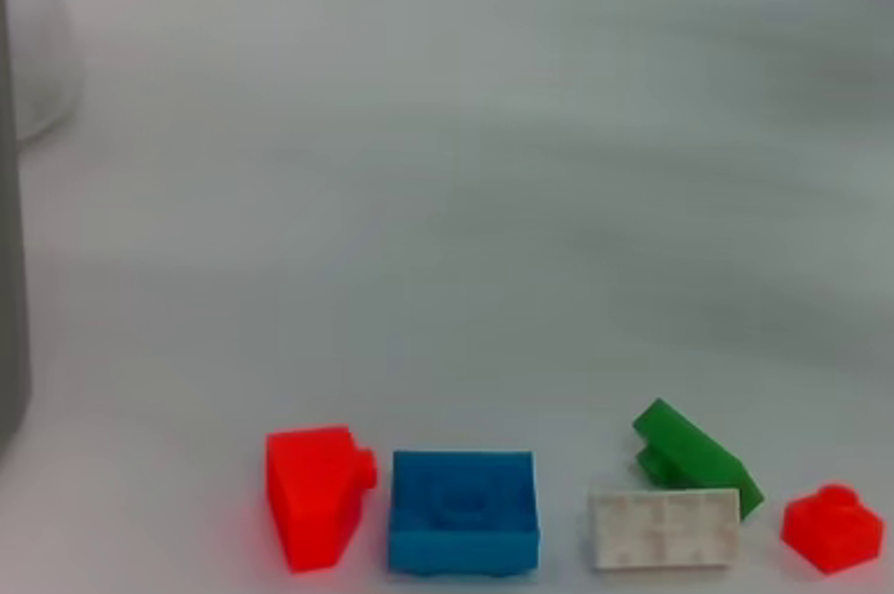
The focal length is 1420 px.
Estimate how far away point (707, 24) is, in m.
0.715
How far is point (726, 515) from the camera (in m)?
0.310
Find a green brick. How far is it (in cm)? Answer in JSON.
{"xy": [679, 457], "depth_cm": 32.7}
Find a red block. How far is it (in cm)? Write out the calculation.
Pixel: (319, 473)
Edge pixels: (270, 498), (361, 498)
Size in pixels = 361 - 270 = 91 px
True size ≈ 2.0 cm
Depth = focal length * true size / size in pixels = 1420 * 2.0 / 91 = 31.2 cm
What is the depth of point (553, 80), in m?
0.620
